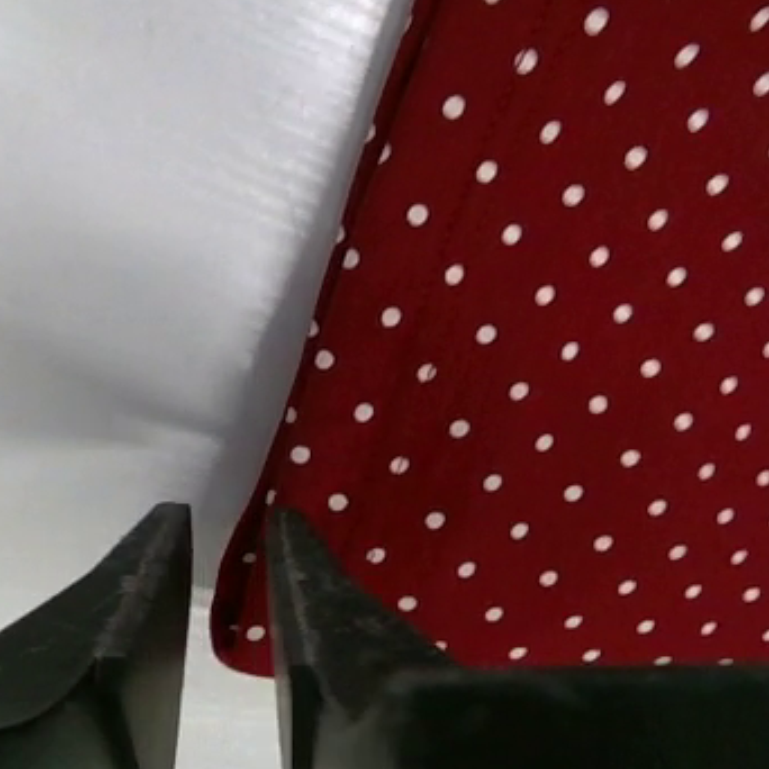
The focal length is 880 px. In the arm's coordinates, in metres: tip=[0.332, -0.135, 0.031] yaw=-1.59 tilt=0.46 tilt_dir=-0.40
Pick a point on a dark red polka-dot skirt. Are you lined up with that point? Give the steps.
Dark red polka-dot skirt: at (632, 403)
Going straight down, the gripper lands at: (212, 465)
Offset right in the image ≈ 0.082 m
Offset up in the image ≈ 0.009 m
Image right, in the arm's axes = (cos(yaw), sin(yaw)) = (cos(-1.59), sin(-1.59)) = (-0.019, -1.000)
Image up, in the arm's axes = (-sin(yaw), cos(yaw)) = (1.000, -0.019)
Move = offset right × image right + offset up × image up = 0.082 × (-0.019, -1.000) + 0.009 × (1.000, -0.019) = (0.007, -0.082) m
Goal = tip + move = (0.332, -0.135) + (0.007, -0.082) = (0.339, -0.217) m
Distance to move = √(0.007² + (-0.082)²) = 0.082 m
Lined up (within 0.02 m)? 0.082 ≥ 0.02, so no
